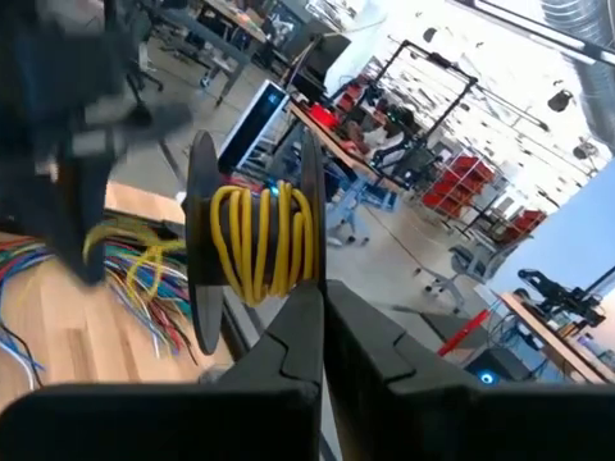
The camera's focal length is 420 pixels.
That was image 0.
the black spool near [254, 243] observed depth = 0.12 m.
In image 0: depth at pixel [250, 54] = 4.35 m.
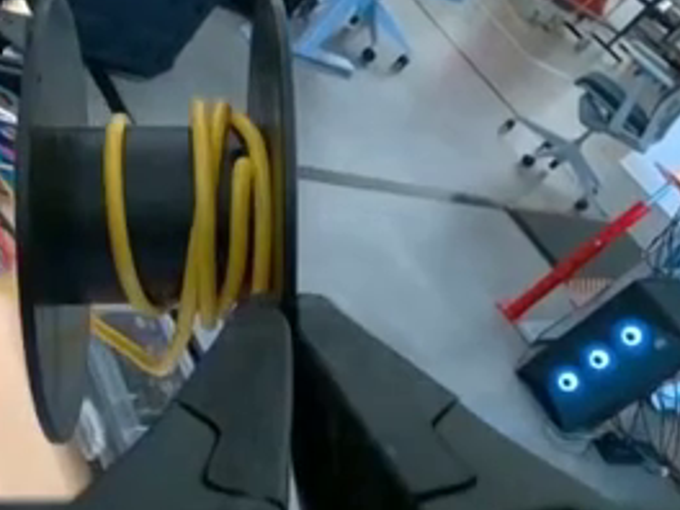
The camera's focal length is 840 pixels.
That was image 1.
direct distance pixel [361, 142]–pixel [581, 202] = 1.65 m.
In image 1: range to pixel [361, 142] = 3.27 m.
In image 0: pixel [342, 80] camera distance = 3.95 m.
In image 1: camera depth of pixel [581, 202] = 4.47 m.
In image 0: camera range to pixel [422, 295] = 4.16 m.
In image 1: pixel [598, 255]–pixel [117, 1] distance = 2.06 m.
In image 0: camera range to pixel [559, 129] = 4.53 m.
